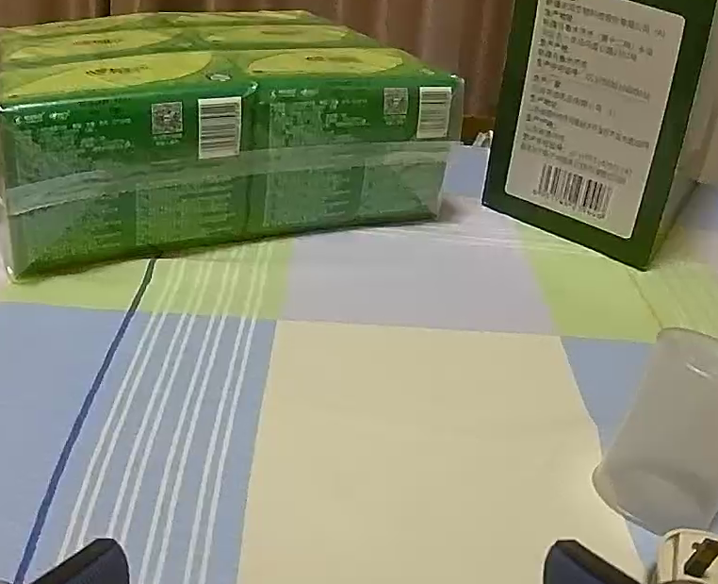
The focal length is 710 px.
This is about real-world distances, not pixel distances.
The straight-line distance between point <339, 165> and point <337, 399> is 157 millimeters.
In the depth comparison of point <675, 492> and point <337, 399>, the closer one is point <675, 492>.
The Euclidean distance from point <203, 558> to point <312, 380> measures 106 millimeters.
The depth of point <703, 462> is 234 millimeters.
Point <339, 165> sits 402 millimeters from the camera.
